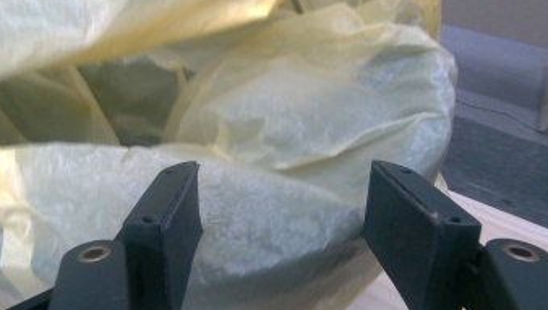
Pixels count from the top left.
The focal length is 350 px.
Point (177, 192) sits 0.08 m from the camera.
Point (480, 138) sits 1.46 m from the camera.
Point (133, 244) sits 0.07 m from the camera.
